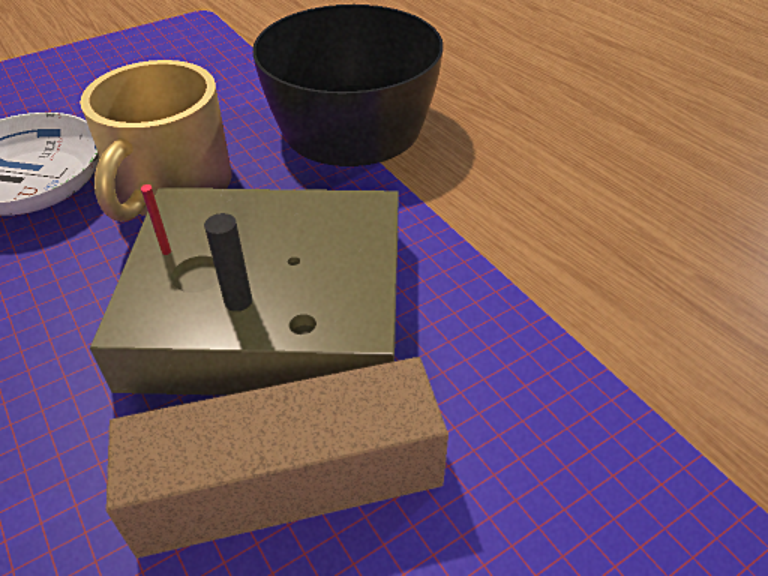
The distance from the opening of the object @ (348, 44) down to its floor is 2.2 inches.
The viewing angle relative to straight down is 44 degrees.
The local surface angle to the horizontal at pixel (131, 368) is 90 degrees.
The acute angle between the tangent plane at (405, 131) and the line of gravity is 16 degrees.
